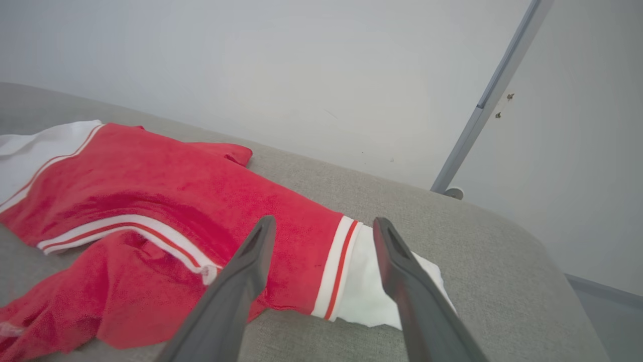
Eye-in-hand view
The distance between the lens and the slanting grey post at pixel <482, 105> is 43.8 cm.
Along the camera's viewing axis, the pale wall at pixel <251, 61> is 46.9 cm out.
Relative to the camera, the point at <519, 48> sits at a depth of 37.8 cm.
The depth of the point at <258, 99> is 51.0 cm.
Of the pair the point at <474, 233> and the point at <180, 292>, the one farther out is the point at <474, 233>.
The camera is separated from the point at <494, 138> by 49.8 cm.
